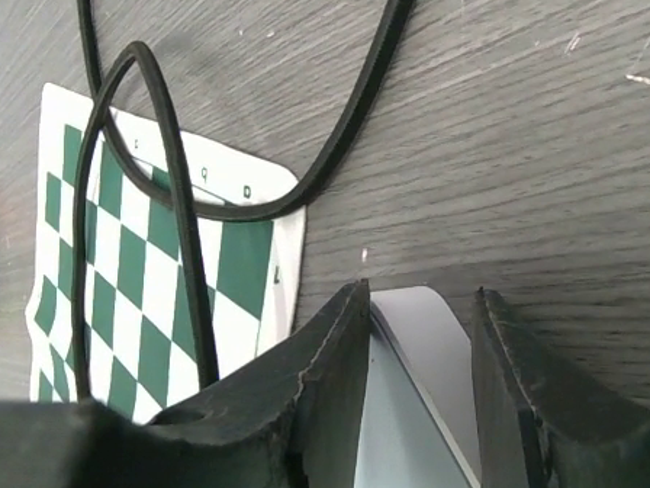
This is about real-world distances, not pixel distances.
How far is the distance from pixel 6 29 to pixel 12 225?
0.161 meters

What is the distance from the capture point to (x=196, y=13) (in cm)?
27.2

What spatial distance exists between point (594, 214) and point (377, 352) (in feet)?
0.191

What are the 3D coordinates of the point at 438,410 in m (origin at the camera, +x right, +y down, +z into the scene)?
(0.025, 0.036, 0.134)

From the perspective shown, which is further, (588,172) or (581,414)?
(588,172)

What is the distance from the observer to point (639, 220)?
4.59 inches

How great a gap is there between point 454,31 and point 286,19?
0.265 ft

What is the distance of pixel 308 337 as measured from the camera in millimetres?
110

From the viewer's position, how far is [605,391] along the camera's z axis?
81mm

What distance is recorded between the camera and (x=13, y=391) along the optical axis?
23.15 inches

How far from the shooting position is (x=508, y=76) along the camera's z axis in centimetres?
14.2

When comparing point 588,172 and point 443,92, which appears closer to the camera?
point 588,172

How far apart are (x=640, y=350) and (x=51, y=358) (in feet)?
1.421

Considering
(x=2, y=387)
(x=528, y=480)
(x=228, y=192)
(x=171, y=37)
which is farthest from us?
(x=2, y=387)

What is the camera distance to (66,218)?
1.430ft

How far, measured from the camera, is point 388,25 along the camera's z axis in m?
0.167

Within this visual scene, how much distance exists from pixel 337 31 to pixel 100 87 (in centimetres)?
21.2

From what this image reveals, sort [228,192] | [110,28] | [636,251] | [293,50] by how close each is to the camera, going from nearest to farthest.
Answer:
[636,251], [293,50], [228,192], [110,28]

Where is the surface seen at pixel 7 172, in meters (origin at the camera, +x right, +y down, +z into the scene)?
(-0.261, -0.061, 0.571)

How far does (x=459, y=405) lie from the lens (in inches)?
5.38

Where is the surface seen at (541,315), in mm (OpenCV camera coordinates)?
(49, 16, 137)

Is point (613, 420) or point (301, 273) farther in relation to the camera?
point (301, 273)

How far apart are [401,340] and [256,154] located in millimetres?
117
